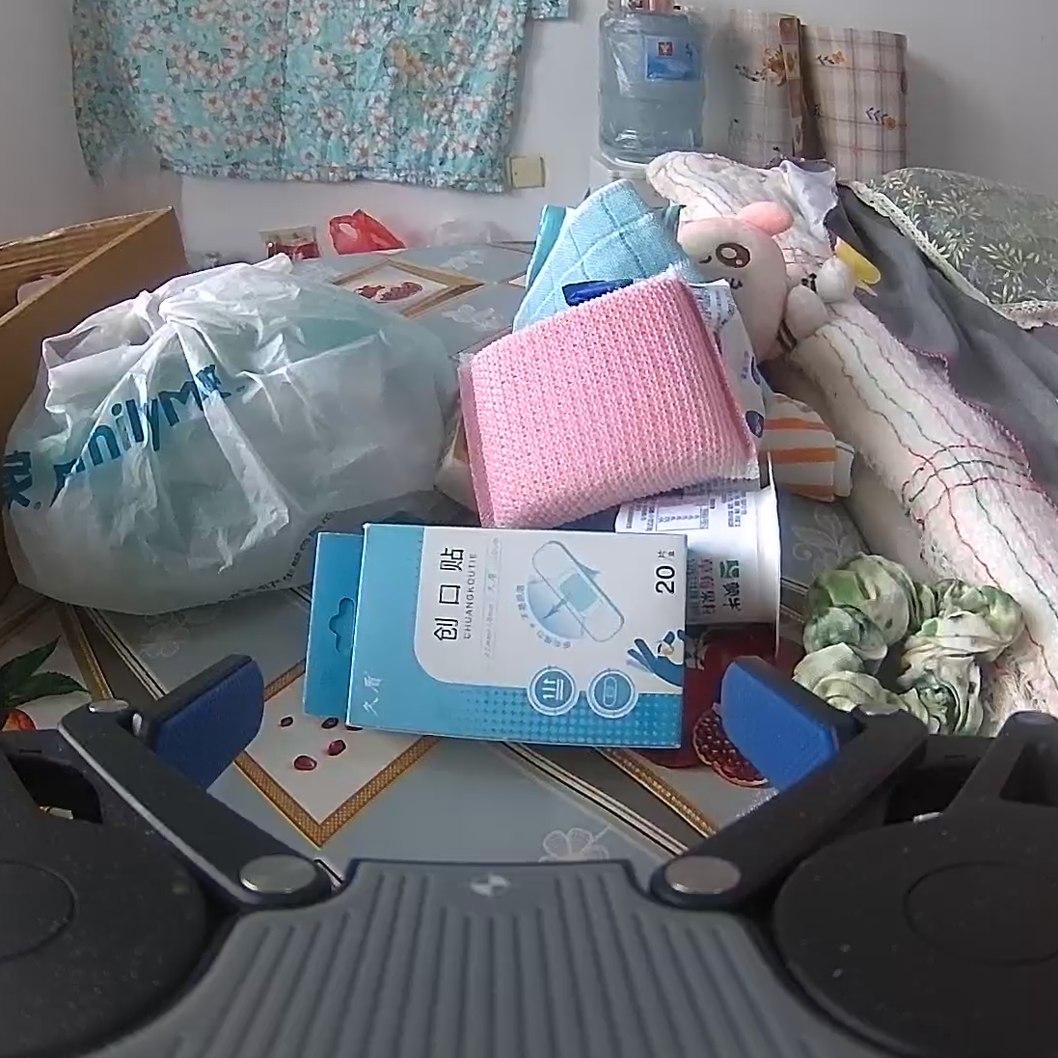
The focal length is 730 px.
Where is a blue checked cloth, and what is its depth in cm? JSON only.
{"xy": [597, 240], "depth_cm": 37.3}
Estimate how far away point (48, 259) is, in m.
0.511
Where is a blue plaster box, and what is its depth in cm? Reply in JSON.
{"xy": [520, 640], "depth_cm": 24.4}
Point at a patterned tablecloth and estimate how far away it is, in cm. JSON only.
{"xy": [385, 795], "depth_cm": 24.0}
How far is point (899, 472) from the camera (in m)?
0.296
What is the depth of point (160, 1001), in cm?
3.9
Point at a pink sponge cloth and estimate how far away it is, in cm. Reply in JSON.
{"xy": [597, 399], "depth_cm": 29.0}
